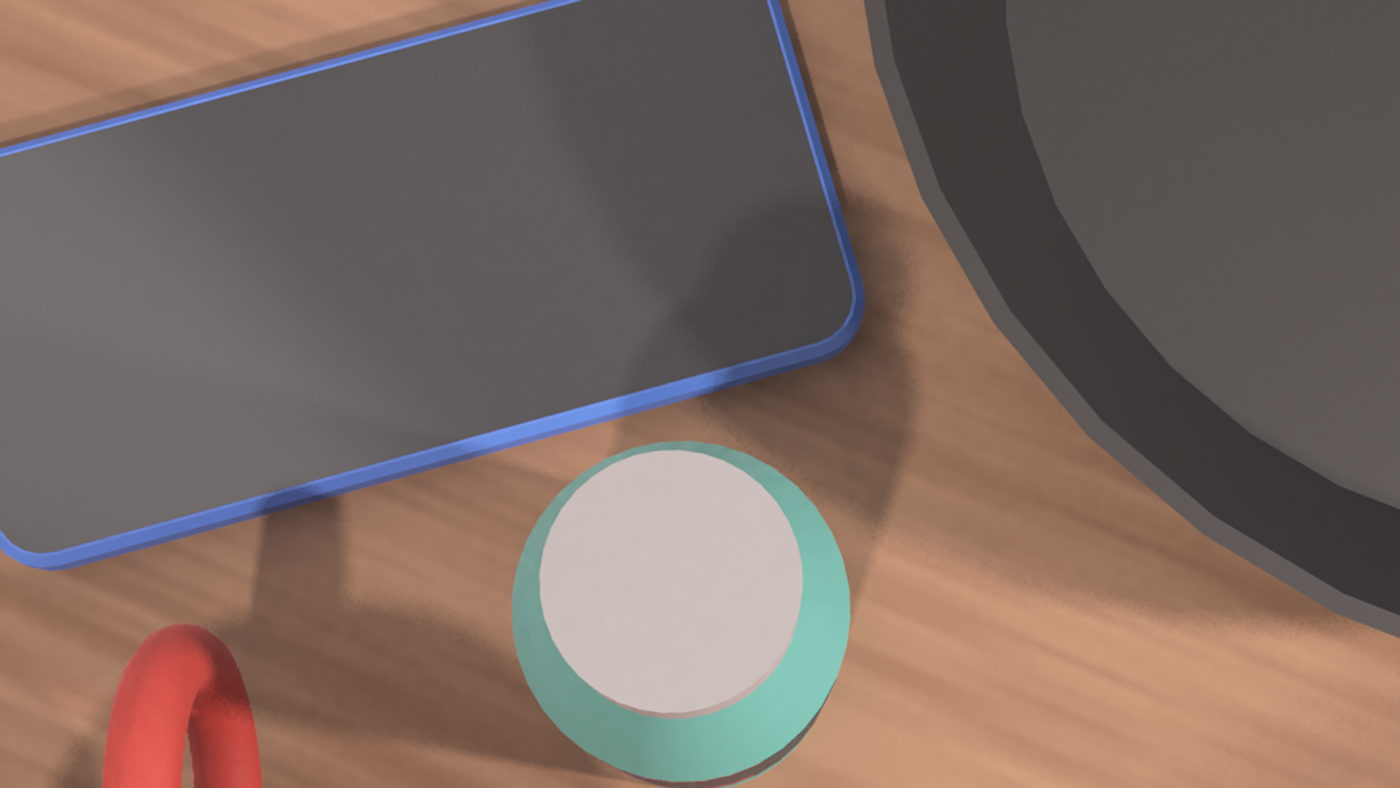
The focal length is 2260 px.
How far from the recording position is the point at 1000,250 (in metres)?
0.333

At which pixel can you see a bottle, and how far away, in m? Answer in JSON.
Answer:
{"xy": [682, 614], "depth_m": 0.256}

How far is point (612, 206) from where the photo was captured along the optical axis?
36.5 cm

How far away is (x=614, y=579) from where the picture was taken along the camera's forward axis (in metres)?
0.257

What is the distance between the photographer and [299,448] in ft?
1.176

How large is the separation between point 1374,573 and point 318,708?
16.3cm

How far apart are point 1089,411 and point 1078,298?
0.117 feet

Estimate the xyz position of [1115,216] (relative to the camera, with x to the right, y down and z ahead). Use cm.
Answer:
(6.7, -2.9, 36.7)

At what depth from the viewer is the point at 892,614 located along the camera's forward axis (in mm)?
359

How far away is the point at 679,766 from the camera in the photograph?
0.281m

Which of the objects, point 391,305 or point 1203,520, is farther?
point 391,305

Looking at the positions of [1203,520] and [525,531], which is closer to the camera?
[1203,520]

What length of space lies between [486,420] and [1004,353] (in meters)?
0.084

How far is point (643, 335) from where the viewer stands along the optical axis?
1.183ft

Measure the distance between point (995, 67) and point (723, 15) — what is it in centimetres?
4.5

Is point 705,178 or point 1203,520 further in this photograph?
point 705,178

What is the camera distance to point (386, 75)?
0.370m

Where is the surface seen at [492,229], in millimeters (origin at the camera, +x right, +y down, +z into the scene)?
(-33, -27, 365)
